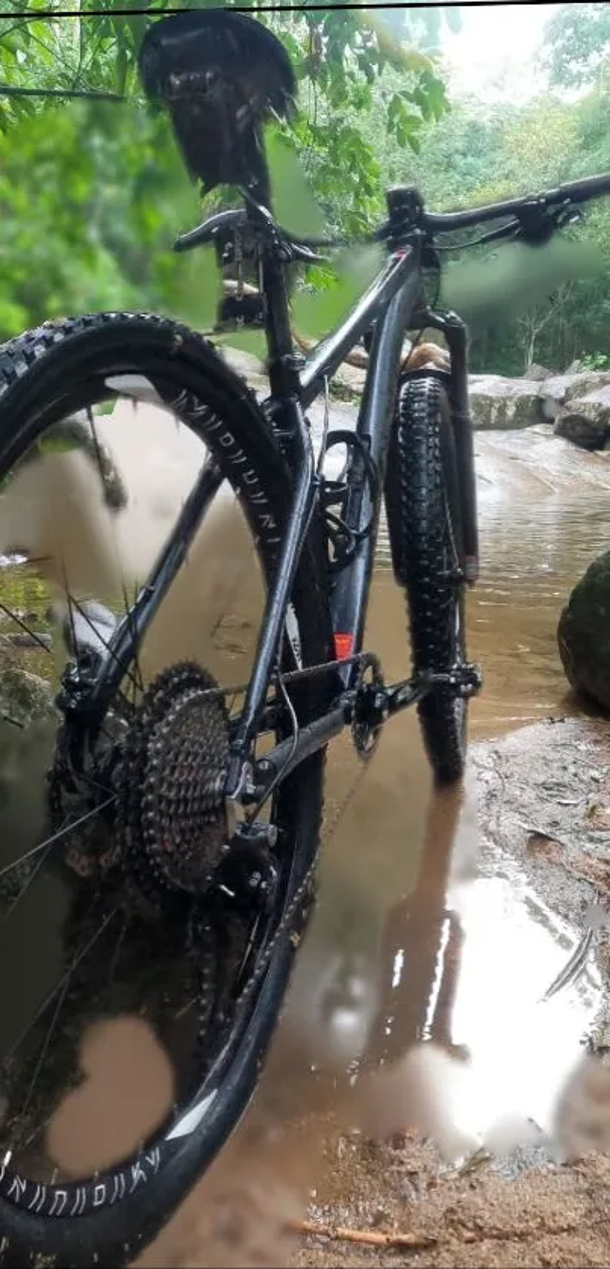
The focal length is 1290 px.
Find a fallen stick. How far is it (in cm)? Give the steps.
Position in the image: (362, 1236)
Edge pixels: (288, 1227), (435, 1244)
Apparent span = √((435 - 288)² + (1244 - 1227)²) = 148 px
True span ≈ 13.8 cm
Depth = focal length · true span / apparent span = 1290 · 13.8 / 148 = 120.3 cm
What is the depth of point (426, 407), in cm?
178.8
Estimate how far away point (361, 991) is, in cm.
155.8
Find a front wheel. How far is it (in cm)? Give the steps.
Position in the image: (429, 560)
Edge pixels: (417, 378), (447, 781)
Apparent span = √((447 - 417)² + (781 - 378)²) = 404 px
True span ≈ 56.8 cm
Depth = focal length · true span / apparent span = 1290 · 56.8 / 404 = 181.4 cm
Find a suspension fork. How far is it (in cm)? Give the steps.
Position in the image: (459, 430)
Edge pixels: (447, 315), (474, 581)
Apparent span = √((474 - 447)² + (581 - 315)²) = 267 px
True span ≈ 39.3 cm
Depth = focal length · true span / apparent span = 1290 · 39.3 / 267 = 189.9 cm
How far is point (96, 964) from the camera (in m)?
1.31
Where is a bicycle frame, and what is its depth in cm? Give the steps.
Position in the image: (361, 502)
Edge pixels: (229, 797), (406, 189)
Apparent span = √((406 - 229)² + (797 - 189)²) = 633 px
True span ≈ 72.9 cm
Depth = focal length · true span / apparent span = 1290 · 72.9 / 633 = 148.6 cm
